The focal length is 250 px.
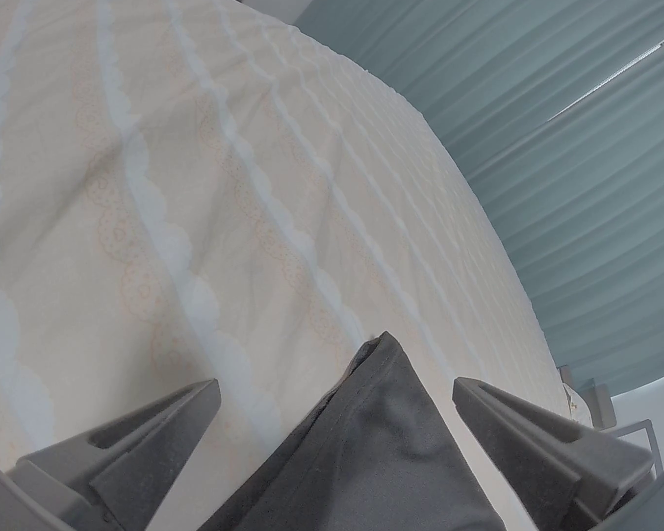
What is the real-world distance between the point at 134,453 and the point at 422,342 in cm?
20.8

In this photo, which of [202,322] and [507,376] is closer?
[202,322]

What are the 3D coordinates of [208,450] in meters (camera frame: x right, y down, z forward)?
(-0.047, 0.071, 0.079)

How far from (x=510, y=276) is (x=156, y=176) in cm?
92.5

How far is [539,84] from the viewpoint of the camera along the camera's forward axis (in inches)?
32.85

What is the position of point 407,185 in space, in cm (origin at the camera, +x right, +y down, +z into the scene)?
(11.1, -11.7, 35.7)

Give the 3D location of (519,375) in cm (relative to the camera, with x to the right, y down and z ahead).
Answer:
(35.7, 21.2, 39.6)

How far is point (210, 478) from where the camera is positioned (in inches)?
2.91

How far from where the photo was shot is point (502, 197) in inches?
44.26

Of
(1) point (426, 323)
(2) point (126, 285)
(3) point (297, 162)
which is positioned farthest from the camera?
(1) point (426, 323)

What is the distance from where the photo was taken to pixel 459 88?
1.057 m

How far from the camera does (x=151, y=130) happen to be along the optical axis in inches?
4.52

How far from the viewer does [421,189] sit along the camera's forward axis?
393 mm

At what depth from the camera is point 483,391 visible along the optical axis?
7.4 centimetres

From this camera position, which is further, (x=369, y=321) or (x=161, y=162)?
(x=369, y=321)

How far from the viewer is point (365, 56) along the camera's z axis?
1.269m

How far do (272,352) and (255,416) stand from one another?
3.0 centimetres

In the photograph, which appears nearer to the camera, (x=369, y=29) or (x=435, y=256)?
(x=435, y=256)

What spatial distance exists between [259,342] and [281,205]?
9.0 centimetres

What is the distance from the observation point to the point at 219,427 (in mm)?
86

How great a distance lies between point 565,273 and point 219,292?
5.136ft

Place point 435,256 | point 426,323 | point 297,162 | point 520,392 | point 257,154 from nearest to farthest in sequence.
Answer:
point 257,154, point 297,162, point 426,323, point 435,256, point 520,392

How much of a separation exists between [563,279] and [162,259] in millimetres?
1600
